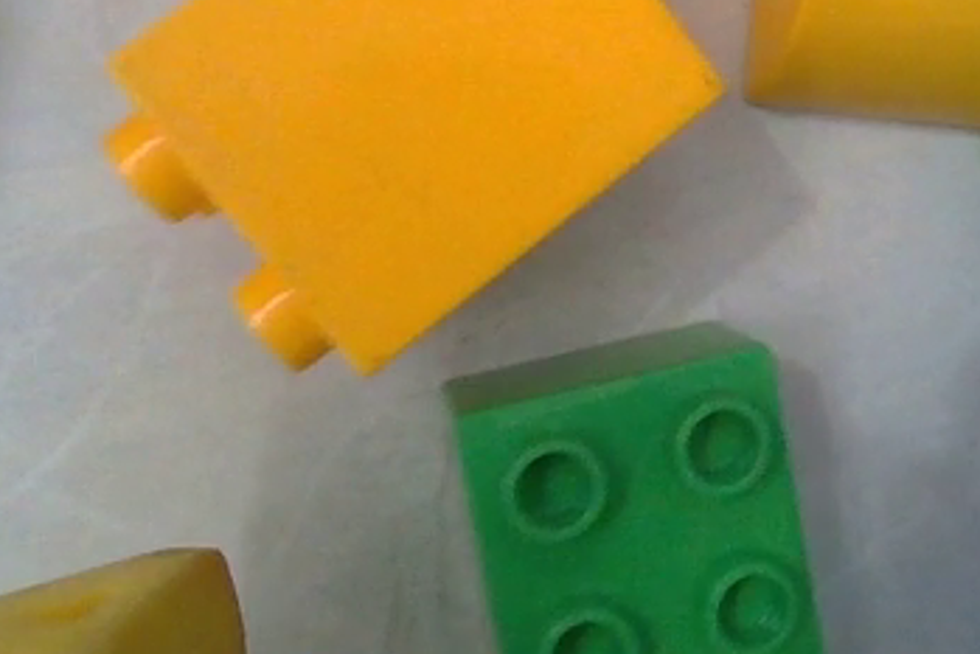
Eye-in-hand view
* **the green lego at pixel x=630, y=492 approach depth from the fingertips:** 0.014 m
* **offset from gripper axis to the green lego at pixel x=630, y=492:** left 0.004 m / up 0.001 m
